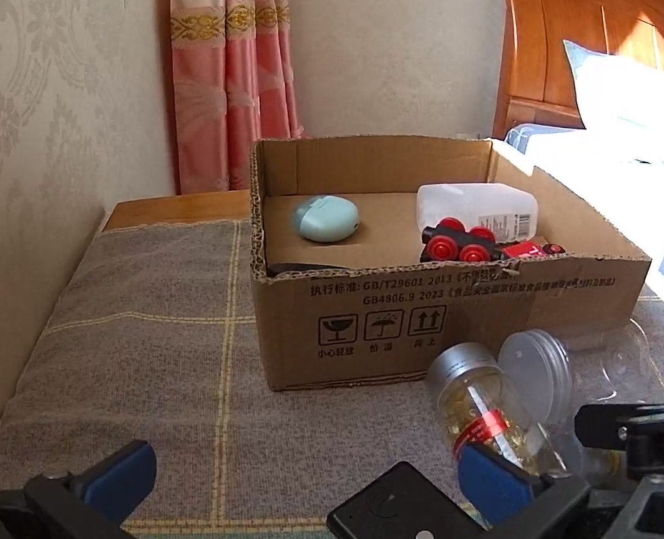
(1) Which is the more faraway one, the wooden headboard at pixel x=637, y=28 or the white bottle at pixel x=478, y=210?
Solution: The wooden headboard is further away.
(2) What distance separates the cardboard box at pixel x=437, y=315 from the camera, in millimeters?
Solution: 242 millimeters.
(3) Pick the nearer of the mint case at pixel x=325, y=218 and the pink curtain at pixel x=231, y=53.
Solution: Going with the mint case.
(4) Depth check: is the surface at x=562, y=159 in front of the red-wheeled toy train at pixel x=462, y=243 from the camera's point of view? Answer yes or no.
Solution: No
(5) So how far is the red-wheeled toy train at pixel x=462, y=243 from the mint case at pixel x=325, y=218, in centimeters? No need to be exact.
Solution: Looks like 12 centimeters.
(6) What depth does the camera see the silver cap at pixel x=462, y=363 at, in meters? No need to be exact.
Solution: 0.22 meters from the camera.
